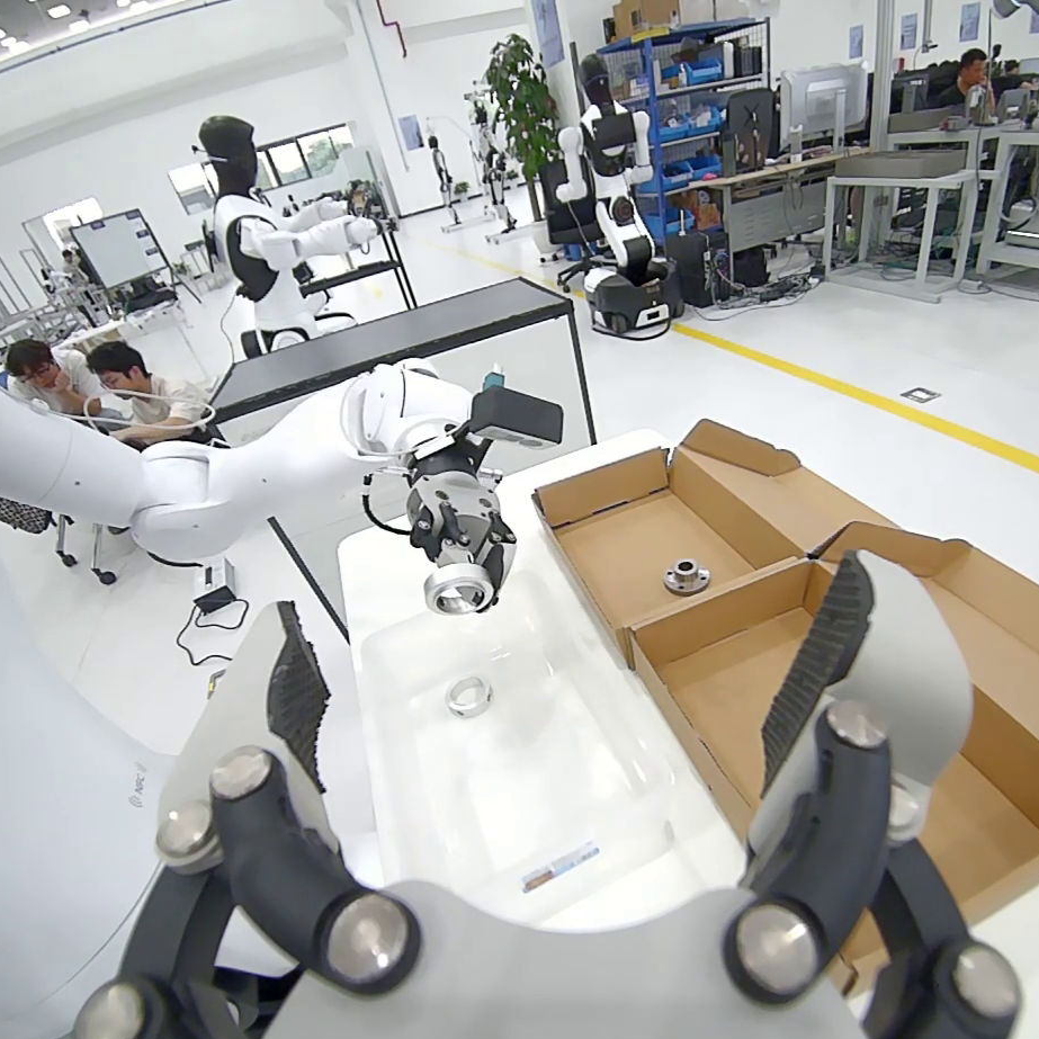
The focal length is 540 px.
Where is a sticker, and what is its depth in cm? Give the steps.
Pixel: (588, 852)
Opposite edges: (522, 886), (598, 847)
Apparent size = sqrt((598 - 522)^2 + (886 - 847)^2) = 85 px
Physical size: about 6.8 cm
Distance = focal length * physical size / apparent size = 540 * 6.8 / 85 = 43.2 cm
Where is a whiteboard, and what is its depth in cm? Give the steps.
Pixel: (123, 249)
Opposite edges: (88, 259), (154, 235)
Apparent size = sqrt((154 - 88)^2 + (259 - 235)^2) = 70 px
Physical size: about 52.2 cm
Distance = focal length * physical size / apparent size = 540 * 52.2 / 70 = 402.7 cm
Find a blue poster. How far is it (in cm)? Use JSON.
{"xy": [557, 51], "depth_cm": 429.2}
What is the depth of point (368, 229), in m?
1.65
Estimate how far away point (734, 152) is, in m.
3.57
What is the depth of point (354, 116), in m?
5.10
